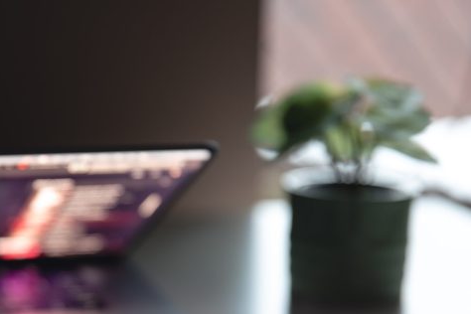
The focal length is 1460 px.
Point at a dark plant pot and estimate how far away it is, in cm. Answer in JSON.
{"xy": [348, 242], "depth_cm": 91.7}
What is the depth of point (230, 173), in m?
1.173
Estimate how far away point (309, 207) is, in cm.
92.4
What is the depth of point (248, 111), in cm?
115.5
